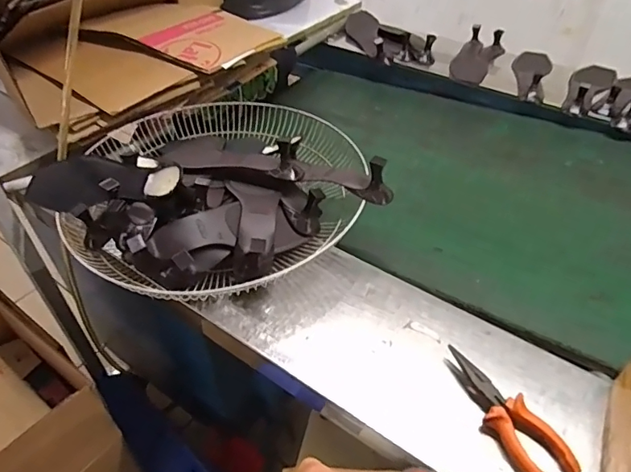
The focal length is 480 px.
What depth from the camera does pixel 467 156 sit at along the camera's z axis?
2.987 ft

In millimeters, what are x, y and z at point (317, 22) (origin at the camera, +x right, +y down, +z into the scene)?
(4, -568, 1252)

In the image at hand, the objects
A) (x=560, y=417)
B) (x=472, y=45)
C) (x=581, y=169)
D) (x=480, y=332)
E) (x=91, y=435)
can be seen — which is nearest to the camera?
(x=560, y=417)

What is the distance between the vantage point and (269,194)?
0.665m

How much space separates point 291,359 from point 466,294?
266mm

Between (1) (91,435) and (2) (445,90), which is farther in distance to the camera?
(2) (445,90)

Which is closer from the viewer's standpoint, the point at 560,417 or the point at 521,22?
the point at 560,417

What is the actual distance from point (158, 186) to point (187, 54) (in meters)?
0.387

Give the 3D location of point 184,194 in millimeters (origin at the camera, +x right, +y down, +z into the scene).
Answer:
(-170, -54, 607)

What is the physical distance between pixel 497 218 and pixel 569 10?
1.296 meters

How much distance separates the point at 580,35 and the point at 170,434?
1780mm

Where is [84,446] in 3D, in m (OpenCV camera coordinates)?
(-0.343, 0.312, 0.698)

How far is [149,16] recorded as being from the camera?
1.051m

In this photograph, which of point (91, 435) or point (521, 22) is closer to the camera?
point (91, 435)

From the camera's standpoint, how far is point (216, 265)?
23.65 inches

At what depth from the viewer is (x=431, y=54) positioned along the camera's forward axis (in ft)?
3.629

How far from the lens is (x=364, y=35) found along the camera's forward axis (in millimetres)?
1183

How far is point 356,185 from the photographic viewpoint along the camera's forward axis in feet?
2.142

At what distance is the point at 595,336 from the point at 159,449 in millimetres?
811

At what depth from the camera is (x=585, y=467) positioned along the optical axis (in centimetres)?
47.6

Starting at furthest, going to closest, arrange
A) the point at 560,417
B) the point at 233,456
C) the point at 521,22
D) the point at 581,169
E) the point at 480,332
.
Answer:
the point at 521,22 > the point at 233,456 > the point at 581,169 > the point at 480,332 > the point at 560,417

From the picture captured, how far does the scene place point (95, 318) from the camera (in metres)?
1.064

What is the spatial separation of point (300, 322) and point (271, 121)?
16.53 inches
